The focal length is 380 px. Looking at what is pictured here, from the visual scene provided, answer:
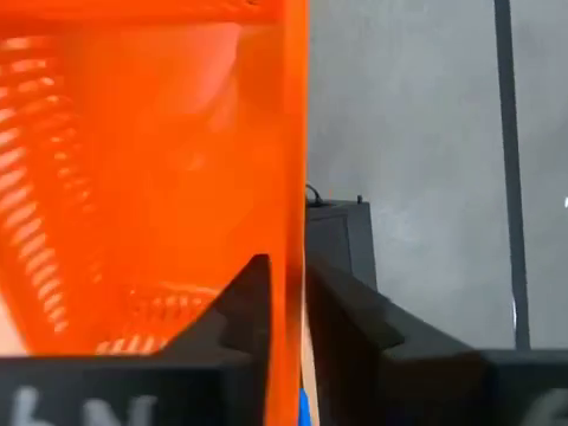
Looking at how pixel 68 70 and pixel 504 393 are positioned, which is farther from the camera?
pixel 68 70

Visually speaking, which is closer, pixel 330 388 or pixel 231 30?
pixel 330 388

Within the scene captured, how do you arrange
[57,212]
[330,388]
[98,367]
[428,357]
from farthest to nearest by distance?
[57,212] > [330,388] > [428,357] > [98,367]

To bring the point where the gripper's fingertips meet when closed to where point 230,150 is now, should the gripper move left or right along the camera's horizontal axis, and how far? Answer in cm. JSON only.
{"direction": "left", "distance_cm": 2.9}

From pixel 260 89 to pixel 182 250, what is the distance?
95 millimetres

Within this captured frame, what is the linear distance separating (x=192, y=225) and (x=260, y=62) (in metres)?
0.090

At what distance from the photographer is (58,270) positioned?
17.9 cm

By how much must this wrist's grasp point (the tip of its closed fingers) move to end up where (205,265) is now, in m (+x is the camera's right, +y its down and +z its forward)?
(-0.046, 0.010, 0.102)

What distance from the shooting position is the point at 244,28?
18.2 centimetres

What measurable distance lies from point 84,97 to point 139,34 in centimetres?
4.3

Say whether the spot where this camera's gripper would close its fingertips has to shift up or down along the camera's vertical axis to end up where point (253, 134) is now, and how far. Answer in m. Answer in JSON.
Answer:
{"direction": "up", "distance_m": 0.058}

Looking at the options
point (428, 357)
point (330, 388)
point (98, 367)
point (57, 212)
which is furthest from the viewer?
point (57, 212)

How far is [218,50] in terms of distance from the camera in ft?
0.602

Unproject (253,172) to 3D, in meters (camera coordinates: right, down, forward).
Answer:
(-0.016, -0.021, 0.196)

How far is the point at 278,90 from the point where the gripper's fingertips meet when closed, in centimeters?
11.0

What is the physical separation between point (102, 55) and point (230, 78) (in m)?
0.066

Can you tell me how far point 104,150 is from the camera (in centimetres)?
19.7

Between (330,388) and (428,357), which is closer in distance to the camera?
(428,357)

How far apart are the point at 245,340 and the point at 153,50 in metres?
0.169

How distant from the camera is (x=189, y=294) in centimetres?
21.2

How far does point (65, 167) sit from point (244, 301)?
157mm

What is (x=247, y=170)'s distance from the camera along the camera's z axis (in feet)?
0.645

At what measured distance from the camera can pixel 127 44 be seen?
18.4 cm

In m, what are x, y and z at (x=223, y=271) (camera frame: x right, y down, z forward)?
(-0.034, 0.033, 0.212)

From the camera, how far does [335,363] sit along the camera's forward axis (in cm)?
7.8

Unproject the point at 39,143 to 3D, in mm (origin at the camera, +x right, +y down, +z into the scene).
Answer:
(-118, -34, 176)

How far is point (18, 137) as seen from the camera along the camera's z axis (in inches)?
6.51
